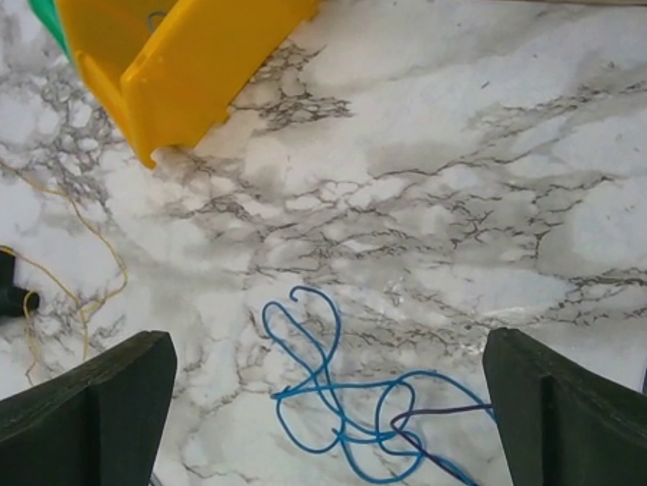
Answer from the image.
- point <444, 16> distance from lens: 330 mm
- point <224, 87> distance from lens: 380 mm
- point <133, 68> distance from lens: 330 mm
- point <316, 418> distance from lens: 299 mm
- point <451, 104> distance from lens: 312 mm
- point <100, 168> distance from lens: 449 mm
